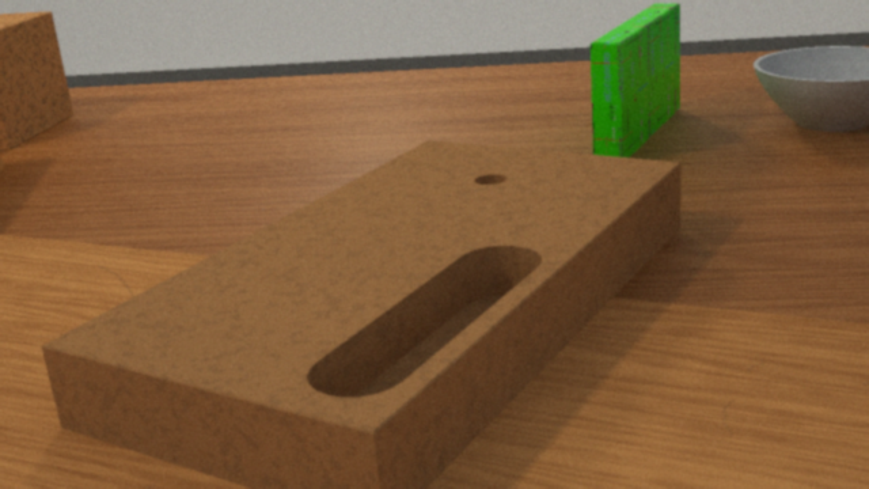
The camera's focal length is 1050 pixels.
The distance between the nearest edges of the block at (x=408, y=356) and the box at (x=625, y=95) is 7 cm.
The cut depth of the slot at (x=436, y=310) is 2 cm.
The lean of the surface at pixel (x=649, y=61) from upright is 0°.
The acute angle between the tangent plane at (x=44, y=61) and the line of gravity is 0°.
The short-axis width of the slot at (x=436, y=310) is 3 cm.
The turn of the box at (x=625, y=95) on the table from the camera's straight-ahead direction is 29°.
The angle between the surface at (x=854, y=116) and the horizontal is 49°.
